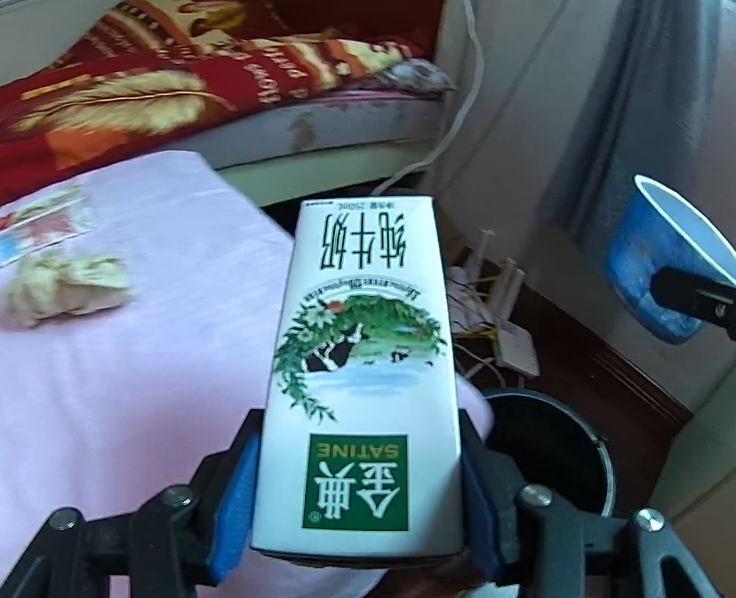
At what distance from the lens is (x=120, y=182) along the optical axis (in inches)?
15.89

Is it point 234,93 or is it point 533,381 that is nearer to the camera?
point 234,93

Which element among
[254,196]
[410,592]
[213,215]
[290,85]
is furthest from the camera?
[254,196]

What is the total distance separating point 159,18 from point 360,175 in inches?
38.10

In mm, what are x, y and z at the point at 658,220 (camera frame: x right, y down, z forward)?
(130, -36, 144)

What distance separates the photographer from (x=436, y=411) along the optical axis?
3.94 inches

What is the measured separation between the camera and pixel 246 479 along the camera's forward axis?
85 millimetres

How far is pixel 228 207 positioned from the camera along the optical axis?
1.214 feet

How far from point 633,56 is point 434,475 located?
755 mm

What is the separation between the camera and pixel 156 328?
236 mm

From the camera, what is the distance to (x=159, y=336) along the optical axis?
0.757 feet

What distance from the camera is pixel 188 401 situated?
198 millimetres

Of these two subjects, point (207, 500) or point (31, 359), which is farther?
point (31, 359)

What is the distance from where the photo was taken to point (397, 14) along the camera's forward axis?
89.9cm

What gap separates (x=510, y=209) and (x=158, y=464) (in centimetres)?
98.1

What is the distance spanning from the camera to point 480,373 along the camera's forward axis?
0.841m

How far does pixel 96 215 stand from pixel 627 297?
1.474 feet

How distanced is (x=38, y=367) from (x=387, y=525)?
0.244 metres

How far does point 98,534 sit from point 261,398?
0.479 feet

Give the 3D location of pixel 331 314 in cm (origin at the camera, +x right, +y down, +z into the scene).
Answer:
(-1.1, 0.5, 11.9)

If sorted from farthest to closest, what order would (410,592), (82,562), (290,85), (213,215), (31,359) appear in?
1. (290,85)
2. (410,592)
3. (213,215)
4. (31,359)
5. (82,562)

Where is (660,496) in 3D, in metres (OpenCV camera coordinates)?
(0.587, 0.381, 0.574)

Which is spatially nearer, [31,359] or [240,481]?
[240,481]
